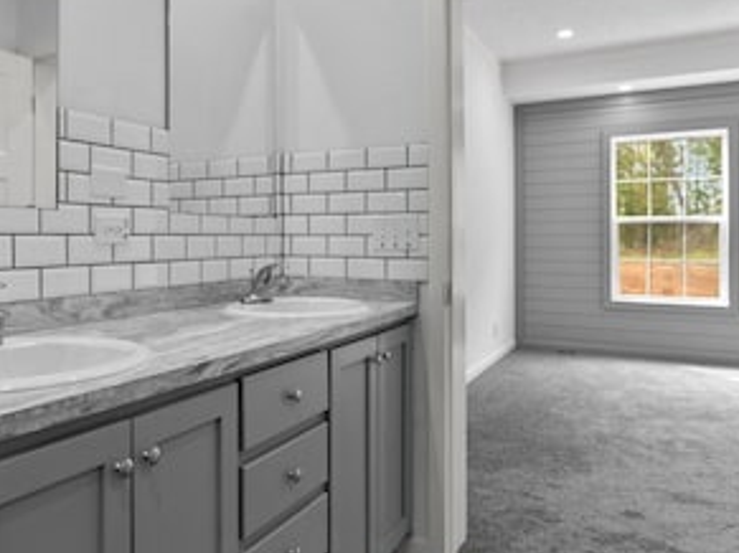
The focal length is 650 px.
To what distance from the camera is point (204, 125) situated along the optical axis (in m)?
2.18

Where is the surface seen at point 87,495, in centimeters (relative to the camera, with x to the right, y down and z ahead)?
(-45, 34, 100)

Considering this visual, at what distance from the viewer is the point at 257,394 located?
1.42 metres

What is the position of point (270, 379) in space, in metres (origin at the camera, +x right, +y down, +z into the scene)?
(-0.24, 0.22, 1.46)

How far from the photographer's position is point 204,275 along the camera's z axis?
2.17m

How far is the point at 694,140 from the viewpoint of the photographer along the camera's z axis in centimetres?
615

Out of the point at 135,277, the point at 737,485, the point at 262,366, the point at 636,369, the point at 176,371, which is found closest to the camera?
the point at 176,371

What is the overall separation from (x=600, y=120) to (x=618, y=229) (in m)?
1.04

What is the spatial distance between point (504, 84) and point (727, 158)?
1.97 metres

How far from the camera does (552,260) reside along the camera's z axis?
6.63 meters

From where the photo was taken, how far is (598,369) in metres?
5.79

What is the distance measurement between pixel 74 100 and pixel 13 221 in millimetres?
397

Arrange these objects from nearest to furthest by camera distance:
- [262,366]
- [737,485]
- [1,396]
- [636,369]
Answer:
1. [1,396]
2. [262,366]
3. [737,485]
4. [636,369]

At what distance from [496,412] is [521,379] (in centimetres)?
105

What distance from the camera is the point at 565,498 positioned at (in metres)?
2.99

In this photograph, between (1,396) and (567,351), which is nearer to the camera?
(1,396)

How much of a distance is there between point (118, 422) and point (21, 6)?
3.66 feet

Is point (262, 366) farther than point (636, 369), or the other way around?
point (636, 369)

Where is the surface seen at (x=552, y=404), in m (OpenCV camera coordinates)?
(1.14, 0.81, 4.57)

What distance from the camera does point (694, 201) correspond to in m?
6.21

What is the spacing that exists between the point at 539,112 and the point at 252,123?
473cm

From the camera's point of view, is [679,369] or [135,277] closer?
[135,277]

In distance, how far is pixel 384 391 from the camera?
6.95 ft
